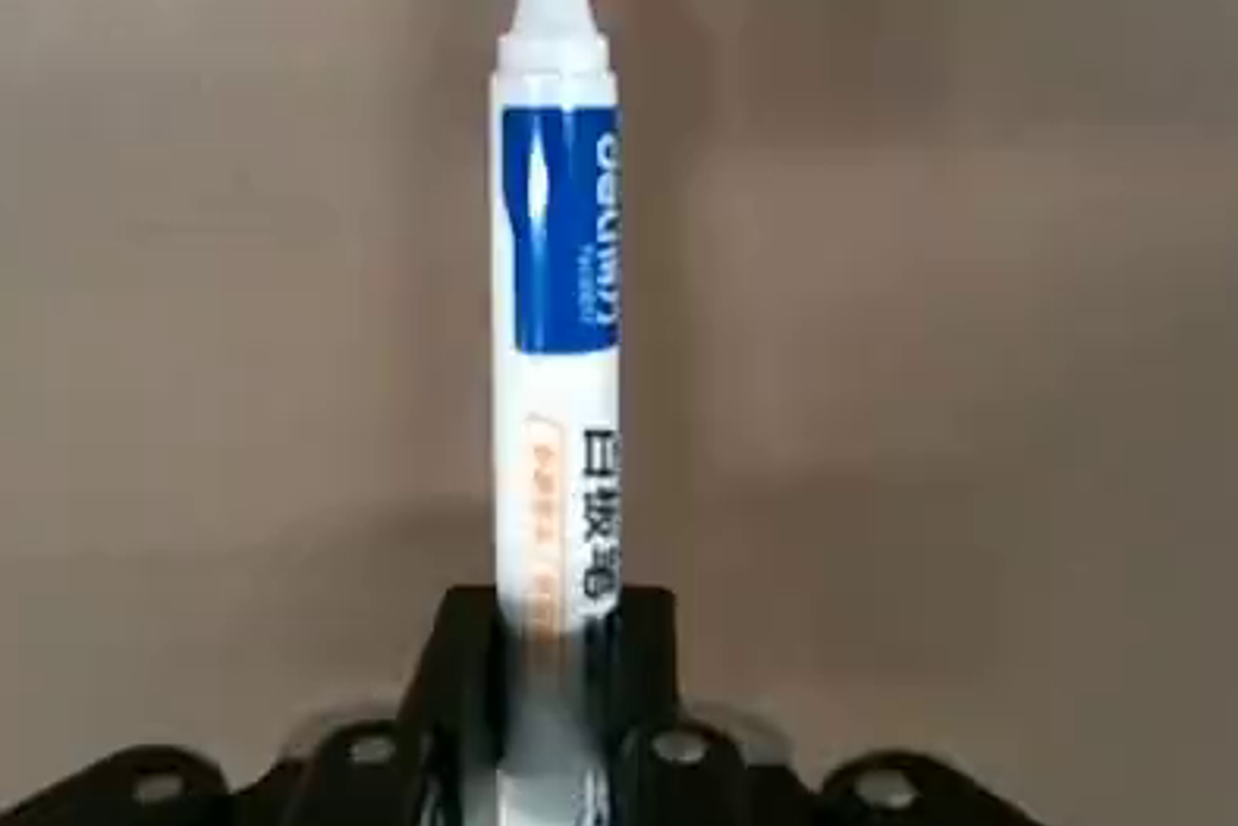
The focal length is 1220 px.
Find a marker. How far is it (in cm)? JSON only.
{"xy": [557, 400], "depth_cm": 13.7}
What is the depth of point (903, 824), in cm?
9.8
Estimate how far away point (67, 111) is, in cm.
16.9
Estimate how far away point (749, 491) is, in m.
0.179
